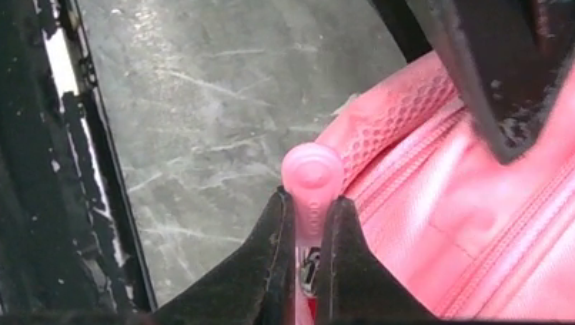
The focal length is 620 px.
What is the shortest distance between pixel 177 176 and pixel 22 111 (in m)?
0.080

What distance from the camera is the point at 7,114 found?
0.300 meters

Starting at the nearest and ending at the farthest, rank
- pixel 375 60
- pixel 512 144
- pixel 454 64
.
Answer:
pixel 454 64
pixel 512 144
pixel 375 60

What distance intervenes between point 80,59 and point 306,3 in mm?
109

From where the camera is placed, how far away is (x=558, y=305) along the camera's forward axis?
176 mm

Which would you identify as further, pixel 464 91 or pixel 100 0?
pixel 100 0

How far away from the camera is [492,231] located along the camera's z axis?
0.591 feet

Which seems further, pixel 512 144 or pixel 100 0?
pixel 100 0

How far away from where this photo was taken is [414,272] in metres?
0.180

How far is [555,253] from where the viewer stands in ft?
0.578

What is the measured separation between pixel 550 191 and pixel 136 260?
192 millimetres

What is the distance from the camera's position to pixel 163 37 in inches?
11.39

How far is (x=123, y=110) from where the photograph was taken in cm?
29.3

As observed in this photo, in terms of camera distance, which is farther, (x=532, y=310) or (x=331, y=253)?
(x=532, y=310)

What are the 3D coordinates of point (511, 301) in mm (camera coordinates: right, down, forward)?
(65, 40, 177)

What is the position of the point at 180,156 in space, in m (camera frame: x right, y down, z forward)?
(-0.049, -0.003, 0.291)

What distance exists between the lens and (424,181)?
18.4 cm

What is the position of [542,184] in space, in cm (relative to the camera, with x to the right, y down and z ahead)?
(7.8, 0.7, 18.2)

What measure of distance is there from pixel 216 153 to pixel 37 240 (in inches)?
3.70

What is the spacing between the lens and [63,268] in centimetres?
30.0

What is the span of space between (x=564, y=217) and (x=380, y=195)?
0.178 feet

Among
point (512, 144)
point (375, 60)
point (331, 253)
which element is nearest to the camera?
point (331, 253)

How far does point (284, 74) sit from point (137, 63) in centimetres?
6.9
